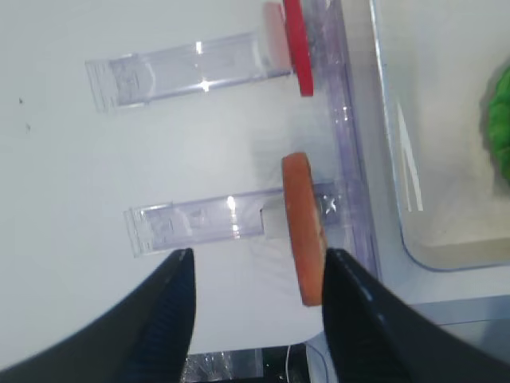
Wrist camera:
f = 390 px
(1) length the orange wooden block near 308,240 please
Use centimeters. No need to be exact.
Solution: 8 centimetres.
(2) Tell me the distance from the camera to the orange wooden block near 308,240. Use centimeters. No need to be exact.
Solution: 20 centimetres.
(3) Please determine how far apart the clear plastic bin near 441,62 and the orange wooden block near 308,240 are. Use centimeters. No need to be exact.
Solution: 17 centimetres.
